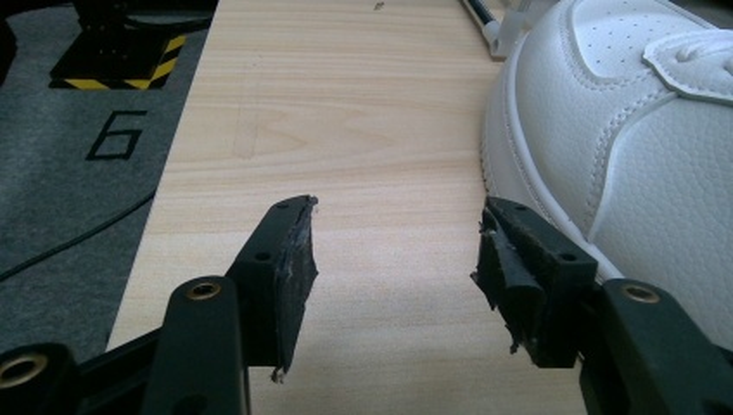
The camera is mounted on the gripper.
**Tell me whether the point at <123, 139> is closer to the camera than the point at <680, 25>.**
no

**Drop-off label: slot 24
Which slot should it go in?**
slot 24

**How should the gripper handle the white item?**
grip gently, avoid scuffing it

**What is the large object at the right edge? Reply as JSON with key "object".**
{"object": "white shoe"}

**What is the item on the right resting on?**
a light wooden table

**How far is the point at <149, 199> from where the picture was taken in inches? Tell me briefly.**
It's roughly 35.8in from the lens.

**Are the camera and the sneaker at <623, 147> more than 2.5in apart?**
yes

